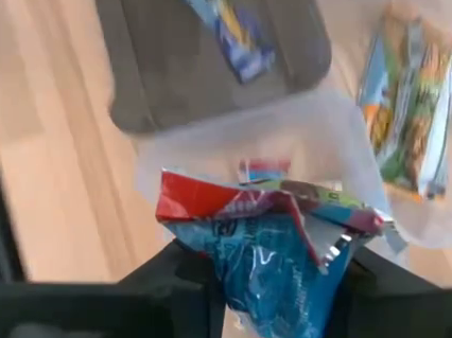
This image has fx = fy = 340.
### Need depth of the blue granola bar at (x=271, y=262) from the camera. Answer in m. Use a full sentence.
The estimated depth of the blue granola bar at (x=271, y=262) from the camera is 0.065 m.

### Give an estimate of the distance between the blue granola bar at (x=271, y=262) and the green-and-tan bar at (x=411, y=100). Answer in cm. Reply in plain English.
Straight-line distance, the blue granola bar at (x=271, y=262) to the green-and-tan bar at (x=411, y=100): 22.4 cm.

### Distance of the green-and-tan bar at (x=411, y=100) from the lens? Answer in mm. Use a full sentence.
The distance between the lens and the green-and-tan bar at (x=411, y=100) is 241 mm.

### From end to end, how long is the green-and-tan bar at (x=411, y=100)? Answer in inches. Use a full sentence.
The actual length of the green-and-tan bar at (x=411, y=100) is close to 5.1 in.

